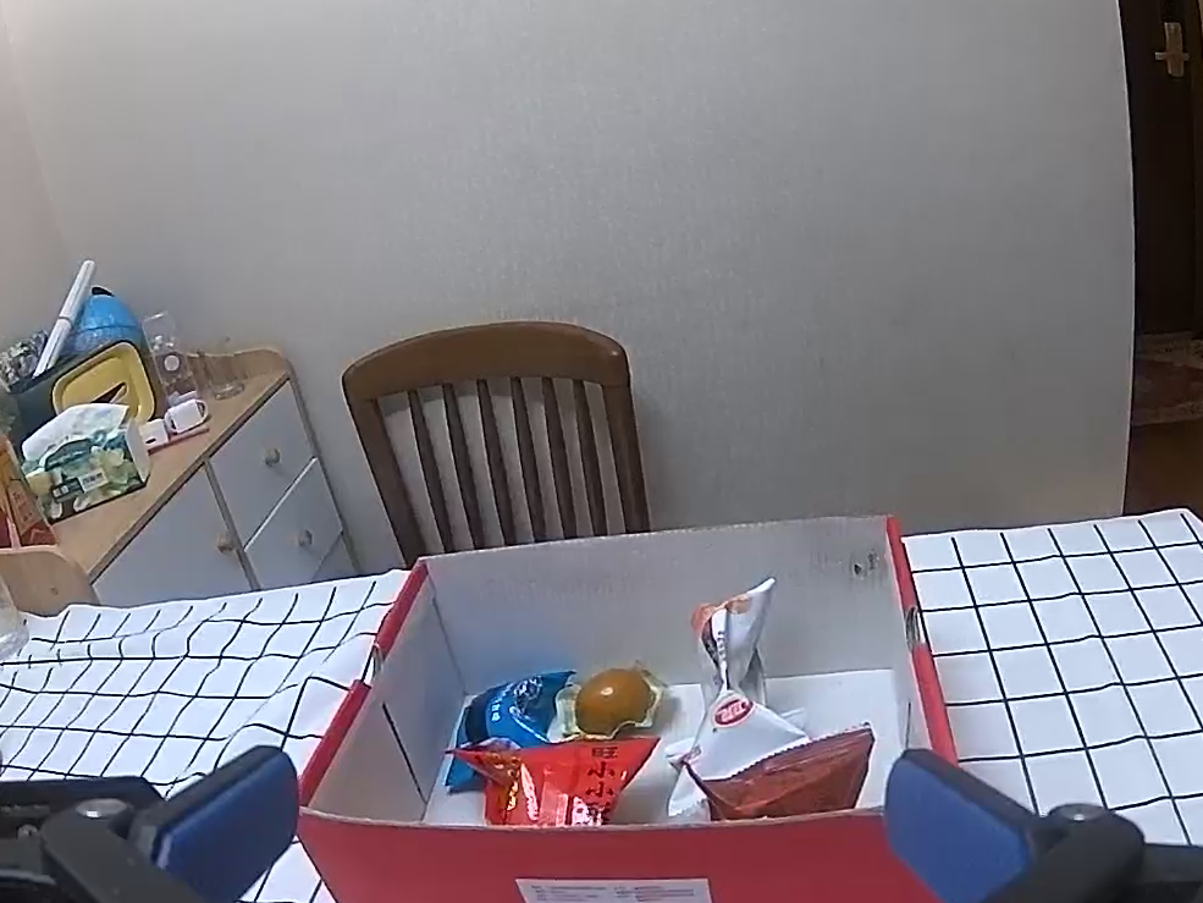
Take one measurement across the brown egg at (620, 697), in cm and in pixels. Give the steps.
Real span ≈ 4.8 cm
Opposite edges: (575, 715), (654, 685)
Span in pixels = √((654 - 575)² + (715 - 685)²) = 85 px
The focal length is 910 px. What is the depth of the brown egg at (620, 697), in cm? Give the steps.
Depth = focal length × real span / span in pixels = 910 × 4.8 / 85 = 51.4 cm
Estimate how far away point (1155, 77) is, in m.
2.21
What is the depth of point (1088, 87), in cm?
100.2
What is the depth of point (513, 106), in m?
1.10
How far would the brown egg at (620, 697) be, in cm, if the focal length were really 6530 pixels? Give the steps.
Depth = focal length × real span / span in pixels = 6530 × 4.8 / 85 = 368.8 cm
